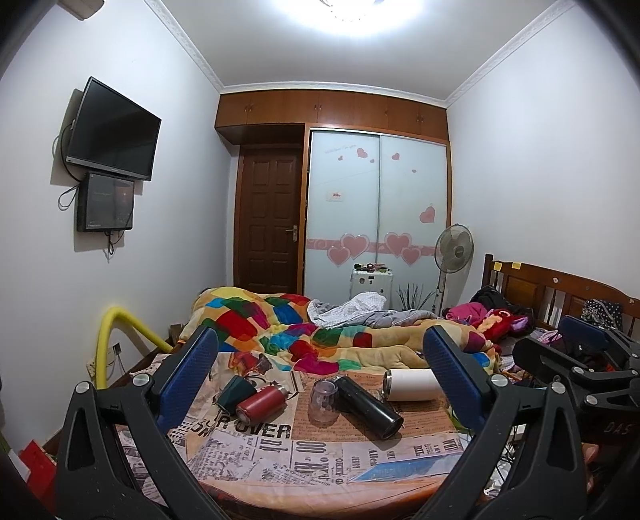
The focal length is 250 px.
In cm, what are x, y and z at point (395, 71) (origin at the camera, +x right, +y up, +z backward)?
(71.1, 179.6, -179.0)

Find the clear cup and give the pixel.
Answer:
[322,401]

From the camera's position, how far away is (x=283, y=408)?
49.9 cm

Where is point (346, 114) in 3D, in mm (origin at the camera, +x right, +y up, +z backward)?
(257, 1476, -2224)

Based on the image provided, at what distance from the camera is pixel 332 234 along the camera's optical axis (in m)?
2.40

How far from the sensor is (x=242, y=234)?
3.02m

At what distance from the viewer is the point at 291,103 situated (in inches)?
87.01

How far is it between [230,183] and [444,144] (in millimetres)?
2626

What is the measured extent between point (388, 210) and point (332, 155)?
0.78 metres

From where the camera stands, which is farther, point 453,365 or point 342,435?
point 342,435

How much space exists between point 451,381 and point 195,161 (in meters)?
2.45

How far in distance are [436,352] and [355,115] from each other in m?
2.63

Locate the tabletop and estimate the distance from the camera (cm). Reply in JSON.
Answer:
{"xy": [280, 452], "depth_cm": 36.2}

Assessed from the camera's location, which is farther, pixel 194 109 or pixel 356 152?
pixel 356 152

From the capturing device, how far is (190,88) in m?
1.55

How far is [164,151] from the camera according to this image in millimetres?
1442

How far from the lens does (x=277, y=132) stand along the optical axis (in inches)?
97.50

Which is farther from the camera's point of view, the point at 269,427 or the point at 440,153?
the point at 440,153

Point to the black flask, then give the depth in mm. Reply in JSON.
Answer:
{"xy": [368, 406], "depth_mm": 443}

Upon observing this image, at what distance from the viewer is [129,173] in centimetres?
103.3
